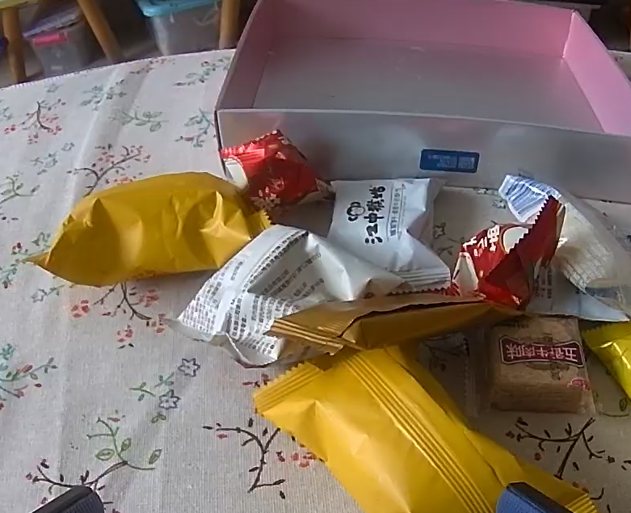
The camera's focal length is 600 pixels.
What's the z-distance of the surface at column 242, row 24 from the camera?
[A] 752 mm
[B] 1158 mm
B
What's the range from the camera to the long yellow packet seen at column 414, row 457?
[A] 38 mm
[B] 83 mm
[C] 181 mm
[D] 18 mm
C
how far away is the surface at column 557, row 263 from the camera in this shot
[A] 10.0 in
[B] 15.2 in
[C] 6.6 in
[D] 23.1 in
A
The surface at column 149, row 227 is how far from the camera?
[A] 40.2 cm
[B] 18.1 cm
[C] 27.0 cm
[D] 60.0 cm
C
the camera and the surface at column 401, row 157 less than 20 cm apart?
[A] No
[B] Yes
A
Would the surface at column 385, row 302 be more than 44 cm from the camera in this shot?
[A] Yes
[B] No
B
